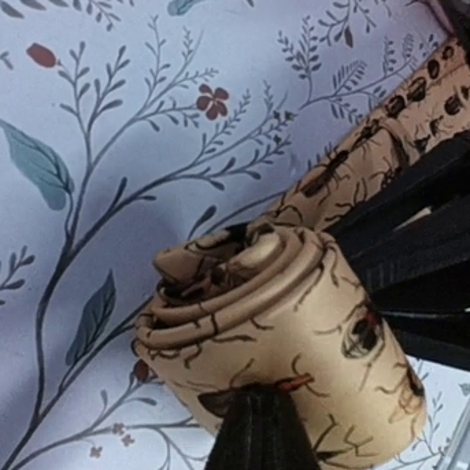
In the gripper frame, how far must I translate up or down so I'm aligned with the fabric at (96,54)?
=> 6.2 cm up.
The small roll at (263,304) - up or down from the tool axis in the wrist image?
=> Up.
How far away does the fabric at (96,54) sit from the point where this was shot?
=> Around 13.6 cm.
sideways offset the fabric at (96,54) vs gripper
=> 5.2 cm left.
